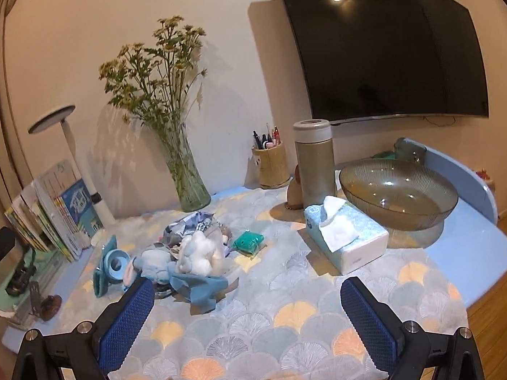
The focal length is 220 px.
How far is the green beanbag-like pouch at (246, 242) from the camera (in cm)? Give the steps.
Real span ≈ 5.0 cm
Edge pixels: (236, 239), (262, 247)
Span in the image = √((262 - 236)² + (247 - 239)²) = 27 px
Distance = focal length · real span / span in the image = 220 · 5.0 / 27 = 40.7 cm
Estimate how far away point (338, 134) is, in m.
0.62
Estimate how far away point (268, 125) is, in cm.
60.5
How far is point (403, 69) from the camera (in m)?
0.42
